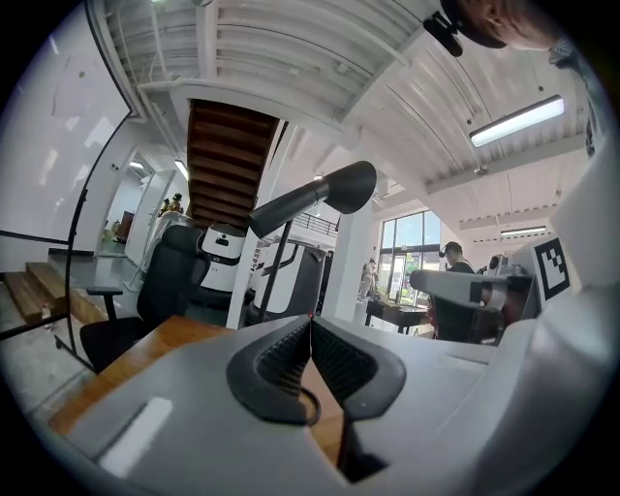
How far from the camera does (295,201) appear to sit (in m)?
0.231

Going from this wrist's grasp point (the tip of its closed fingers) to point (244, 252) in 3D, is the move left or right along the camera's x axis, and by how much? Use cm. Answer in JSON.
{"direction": "left", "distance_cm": 54.7}

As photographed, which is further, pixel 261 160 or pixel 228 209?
pixel 228 209

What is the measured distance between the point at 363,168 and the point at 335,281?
1112 millimetres

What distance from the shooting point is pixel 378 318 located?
1364 millimetres

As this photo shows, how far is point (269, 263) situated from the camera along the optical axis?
150.4 cm

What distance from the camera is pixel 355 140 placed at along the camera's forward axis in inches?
59.54

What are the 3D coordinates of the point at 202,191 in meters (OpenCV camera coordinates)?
(-1.890, -0.968, 2.174)

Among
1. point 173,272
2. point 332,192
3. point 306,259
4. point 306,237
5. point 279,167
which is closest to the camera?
point 332,192

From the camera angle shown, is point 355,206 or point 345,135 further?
point 345,135

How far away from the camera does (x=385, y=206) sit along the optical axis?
22.208 feet

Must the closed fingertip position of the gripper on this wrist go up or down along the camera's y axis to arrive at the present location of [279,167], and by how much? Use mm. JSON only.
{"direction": "up", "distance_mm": 829}

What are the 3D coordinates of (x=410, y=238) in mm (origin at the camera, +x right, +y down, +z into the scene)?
(4747, -324, 6089)

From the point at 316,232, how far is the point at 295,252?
19.186ft

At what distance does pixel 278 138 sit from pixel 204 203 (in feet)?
5.804

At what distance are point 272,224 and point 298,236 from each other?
6.799 metres

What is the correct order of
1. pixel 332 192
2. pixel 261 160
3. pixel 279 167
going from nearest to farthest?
pixel 332 192 < pixel 279 167 < pixel 261 160

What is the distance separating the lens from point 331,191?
0.275 metres

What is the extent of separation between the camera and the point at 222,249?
164.4cm

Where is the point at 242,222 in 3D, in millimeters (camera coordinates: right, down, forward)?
(-1349, -473, 2786)

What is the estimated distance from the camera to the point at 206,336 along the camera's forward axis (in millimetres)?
419

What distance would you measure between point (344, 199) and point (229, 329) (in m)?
0.675

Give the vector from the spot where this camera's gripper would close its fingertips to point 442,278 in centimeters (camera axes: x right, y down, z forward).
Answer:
(13.7, -1.7, 1.5)

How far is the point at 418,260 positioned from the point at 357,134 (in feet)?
19.776

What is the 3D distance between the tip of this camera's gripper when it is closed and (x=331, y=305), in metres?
1.242

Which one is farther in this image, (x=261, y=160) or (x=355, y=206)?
(x=261, y=160)

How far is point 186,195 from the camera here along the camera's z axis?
104.87 inches
